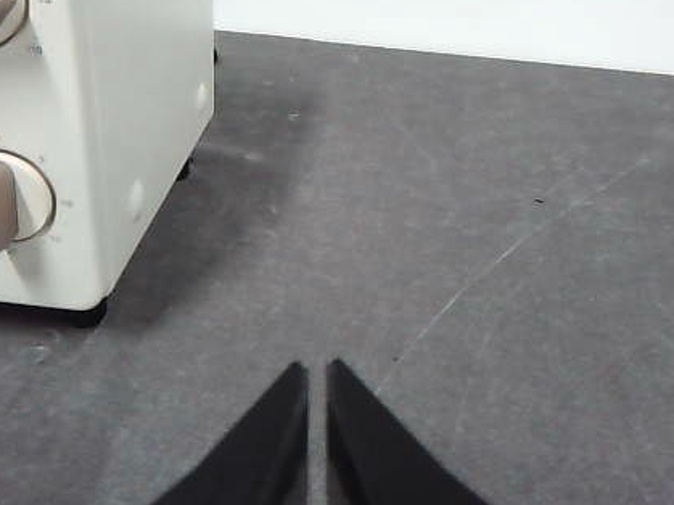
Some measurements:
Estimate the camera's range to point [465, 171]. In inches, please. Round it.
19 inches

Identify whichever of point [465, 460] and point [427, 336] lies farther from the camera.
point [427, 336]

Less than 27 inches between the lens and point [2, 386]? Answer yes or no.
yes

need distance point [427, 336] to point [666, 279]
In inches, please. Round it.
6 inches

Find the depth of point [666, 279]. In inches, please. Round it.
16 inches

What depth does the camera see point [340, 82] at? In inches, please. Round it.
24 inches

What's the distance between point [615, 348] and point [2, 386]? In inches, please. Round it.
11 inches

